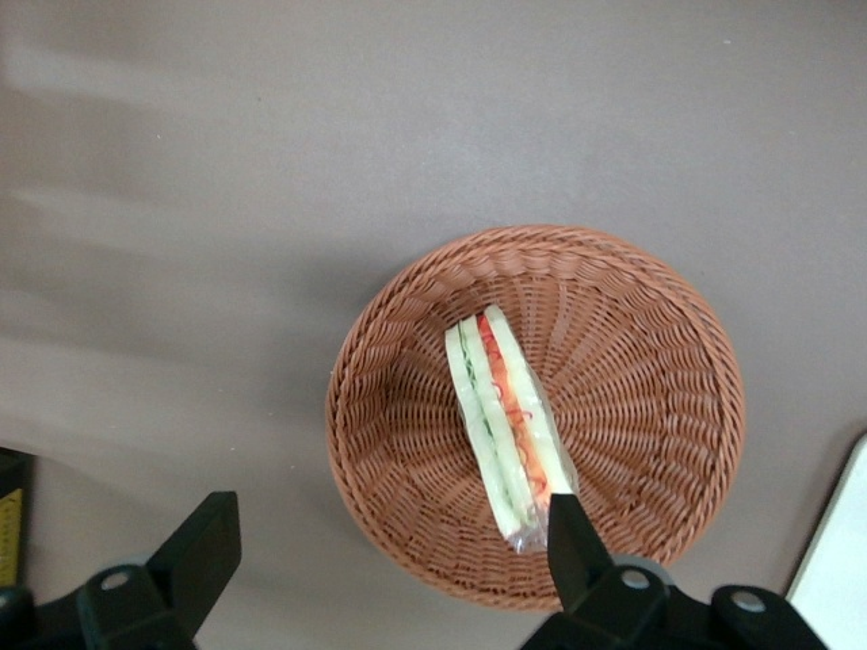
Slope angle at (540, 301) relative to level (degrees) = 10
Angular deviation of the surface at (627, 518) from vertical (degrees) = 33
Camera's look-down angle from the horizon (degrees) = 78
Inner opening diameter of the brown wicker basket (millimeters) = 272
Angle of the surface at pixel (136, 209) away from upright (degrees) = 90
